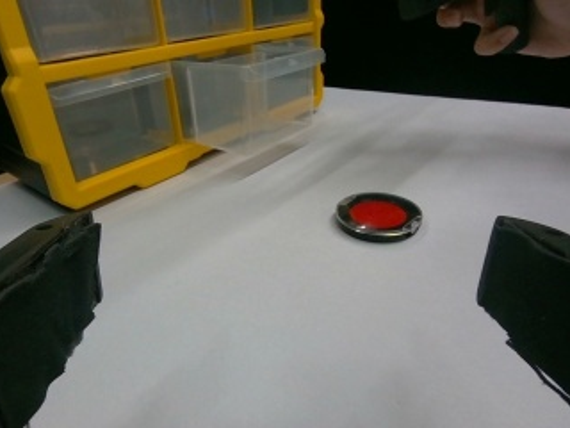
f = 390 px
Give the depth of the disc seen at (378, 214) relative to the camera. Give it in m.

~0.290 m.

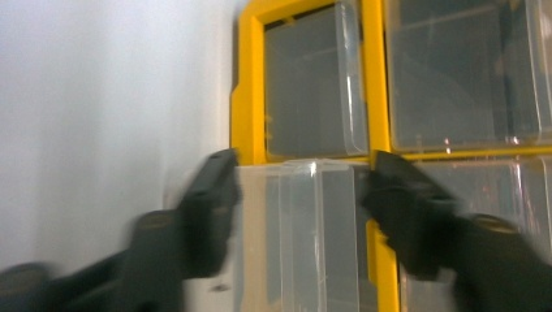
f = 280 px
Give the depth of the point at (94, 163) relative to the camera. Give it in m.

~0.136 m.

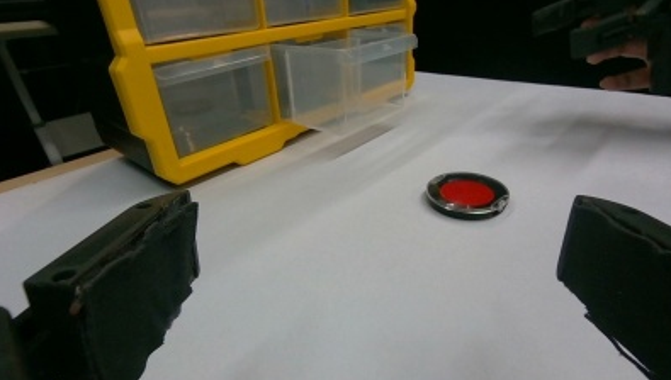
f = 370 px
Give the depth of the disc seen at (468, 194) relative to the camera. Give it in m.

~0.279 m.

